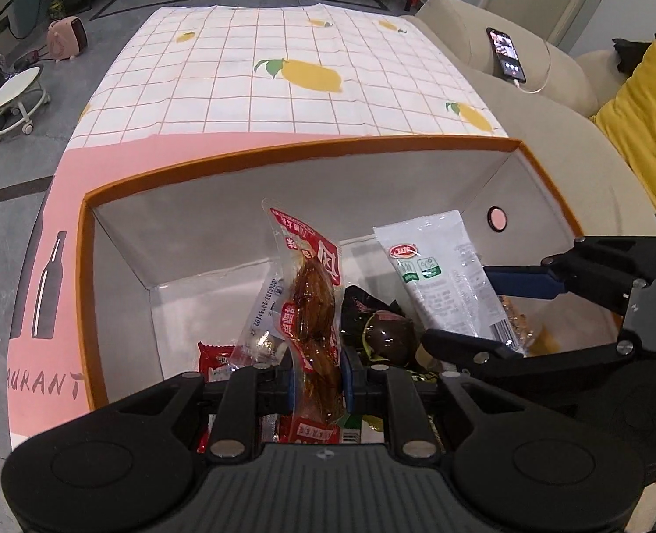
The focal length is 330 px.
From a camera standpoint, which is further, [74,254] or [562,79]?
[562,79]

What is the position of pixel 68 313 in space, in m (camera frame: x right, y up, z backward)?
(-0.201, -0.035, -0.192)

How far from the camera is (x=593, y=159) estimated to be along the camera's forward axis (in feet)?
1.584

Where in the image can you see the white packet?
(441, 282)

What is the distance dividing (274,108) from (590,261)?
0.333 metres

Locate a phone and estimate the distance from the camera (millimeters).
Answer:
(505, 54), 547 millimeters

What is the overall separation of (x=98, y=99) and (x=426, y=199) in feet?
1.356

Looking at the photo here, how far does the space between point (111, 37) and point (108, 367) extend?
188.8 cm

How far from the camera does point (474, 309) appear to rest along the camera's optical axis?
17.0cm

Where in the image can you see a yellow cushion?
[643, 115]

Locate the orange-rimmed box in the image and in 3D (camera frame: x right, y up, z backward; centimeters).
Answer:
[279,159], at (-2.4, 5.3, -15.5)

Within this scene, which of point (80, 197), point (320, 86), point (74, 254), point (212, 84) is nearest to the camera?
point (74, 254)

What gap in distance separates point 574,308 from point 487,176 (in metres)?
0.126

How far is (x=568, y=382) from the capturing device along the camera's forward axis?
0.084m

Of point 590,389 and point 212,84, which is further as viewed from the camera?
point 212,84

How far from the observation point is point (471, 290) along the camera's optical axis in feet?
0.574

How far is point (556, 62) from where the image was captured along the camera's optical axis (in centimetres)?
62.0

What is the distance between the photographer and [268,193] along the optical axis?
0.175 meters

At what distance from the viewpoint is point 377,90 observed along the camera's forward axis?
392mm

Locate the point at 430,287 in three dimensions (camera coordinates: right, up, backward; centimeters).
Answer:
(5.7, -1.1, -17.5)

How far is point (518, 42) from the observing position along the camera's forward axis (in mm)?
578
